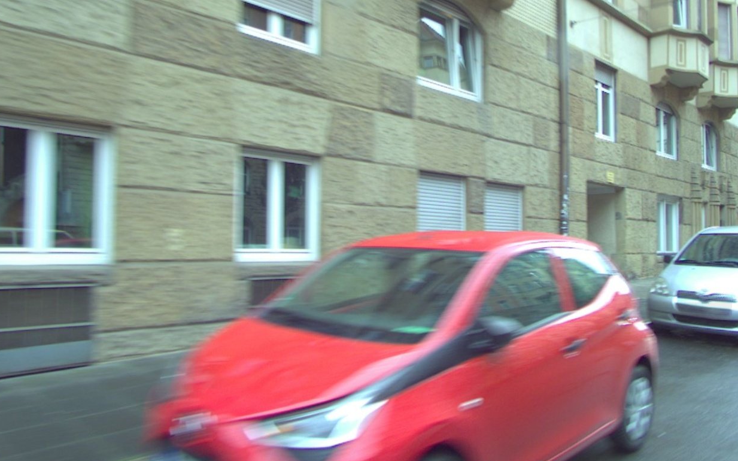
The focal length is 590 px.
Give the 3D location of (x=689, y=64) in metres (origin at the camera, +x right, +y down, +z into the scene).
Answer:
(8.61, -4.32, 16.77)

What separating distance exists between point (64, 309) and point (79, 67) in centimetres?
235

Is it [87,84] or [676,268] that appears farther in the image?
[676,268]

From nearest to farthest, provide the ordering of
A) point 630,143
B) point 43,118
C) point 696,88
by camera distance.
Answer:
point 43,118 → point 630,143 → point 696,88

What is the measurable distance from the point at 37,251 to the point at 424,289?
12.7ft

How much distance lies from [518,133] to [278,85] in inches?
228

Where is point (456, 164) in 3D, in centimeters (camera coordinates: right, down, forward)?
(147, -108, 1030)

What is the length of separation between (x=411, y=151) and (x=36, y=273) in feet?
18.9

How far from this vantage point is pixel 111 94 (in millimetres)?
5950

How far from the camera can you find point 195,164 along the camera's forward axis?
6678mm

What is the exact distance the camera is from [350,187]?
848 cm

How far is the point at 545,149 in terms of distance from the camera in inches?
491

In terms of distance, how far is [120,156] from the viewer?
6065 mm

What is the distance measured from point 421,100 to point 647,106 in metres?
9.45

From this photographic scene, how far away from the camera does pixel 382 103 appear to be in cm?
898

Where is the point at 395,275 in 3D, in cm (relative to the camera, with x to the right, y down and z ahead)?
(19, 33, 453)

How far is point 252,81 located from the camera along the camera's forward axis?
728cm

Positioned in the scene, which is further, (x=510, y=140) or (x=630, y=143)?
(x=630, y=143)

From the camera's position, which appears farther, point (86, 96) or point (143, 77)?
point (143, 77)

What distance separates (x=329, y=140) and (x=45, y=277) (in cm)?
404

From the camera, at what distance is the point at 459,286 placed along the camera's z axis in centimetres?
505

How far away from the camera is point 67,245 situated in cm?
634

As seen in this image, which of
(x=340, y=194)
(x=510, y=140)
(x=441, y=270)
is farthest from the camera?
(x=510, y=140)
